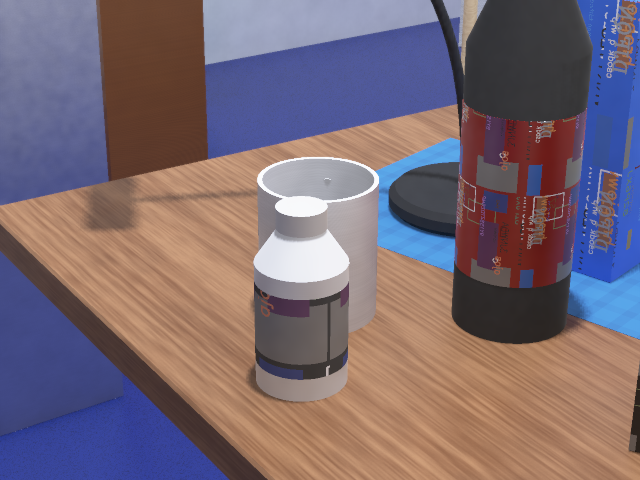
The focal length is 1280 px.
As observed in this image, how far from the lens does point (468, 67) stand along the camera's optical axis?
2.523 feet

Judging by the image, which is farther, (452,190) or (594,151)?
(452,190)

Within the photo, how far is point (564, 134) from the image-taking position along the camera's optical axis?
2.498ft

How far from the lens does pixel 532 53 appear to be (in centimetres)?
73.7

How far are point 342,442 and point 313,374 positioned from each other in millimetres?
50

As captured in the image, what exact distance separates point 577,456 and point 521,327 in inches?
4.97

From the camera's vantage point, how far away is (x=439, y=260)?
92.6 centimetres

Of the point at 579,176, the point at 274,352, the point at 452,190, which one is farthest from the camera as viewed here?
the point at 452,190

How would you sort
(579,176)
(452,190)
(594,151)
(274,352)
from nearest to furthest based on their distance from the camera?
(274,352) < (579,176) < (594,151) < (452,190)

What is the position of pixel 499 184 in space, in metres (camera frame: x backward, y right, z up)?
(-0.774, 0.109, 0.034)

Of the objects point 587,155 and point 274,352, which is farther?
point 587,155

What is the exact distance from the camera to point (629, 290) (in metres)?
0.884

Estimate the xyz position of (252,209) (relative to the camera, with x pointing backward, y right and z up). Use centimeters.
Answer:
(-101.0, -5.3, 2.4)

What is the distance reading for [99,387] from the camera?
245.5 centimetres

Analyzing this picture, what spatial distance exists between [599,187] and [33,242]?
0.414 m

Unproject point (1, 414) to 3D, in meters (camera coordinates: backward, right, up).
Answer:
(-2.350, -0.586, -0.321)

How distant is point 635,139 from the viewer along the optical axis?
2.820 feet

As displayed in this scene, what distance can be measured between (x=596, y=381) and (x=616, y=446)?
0.070 m

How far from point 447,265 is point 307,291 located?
0.221 metres

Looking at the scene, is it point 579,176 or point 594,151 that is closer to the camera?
point 579,176

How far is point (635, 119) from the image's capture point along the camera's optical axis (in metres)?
0.851

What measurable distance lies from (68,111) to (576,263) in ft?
4.798

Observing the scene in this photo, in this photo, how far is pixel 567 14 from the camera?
2.435 feet
